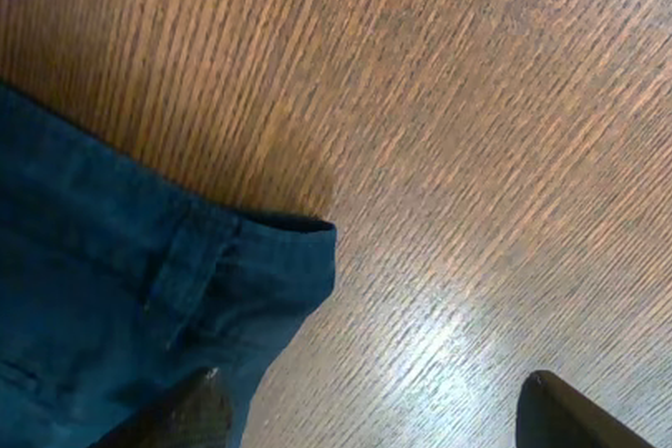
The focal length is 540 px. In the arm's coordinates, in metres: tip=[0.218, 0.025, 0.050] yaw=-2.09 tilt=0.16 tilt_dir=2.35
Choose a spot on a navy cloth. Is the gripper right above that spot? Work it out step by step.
Navy cloth: at (55, 282)
Spot straight below the gripper: (380, 204)
Error right in the image ≈ -0.092 m
Error up in the image ≈ -0.022 m
Image right, in the arm's axes = (cos(yaw), sin(yaw)) = (cos(-2.09), sin(-2.09)) = (-0.496, -0.868)
Image up, in the arm's axes = (-sin(yaw), cos(yaw)) = (0.868, -0.496)
Move = error right × image right + error up × image up = -0.092 × (-0.496, -0.868) + (-0.022) × (0.868, -0.496) = (0.027, 0.091) m
Goal = tip + move = (0.218, 0.025) + (0.027, 0.091) = (0.245, 0.116) m
Distance to move = √(0.027² + 0.091²) = 0.095 m
Lined up (within 0.02 m)? 0.095 ≥ 0.02, so no
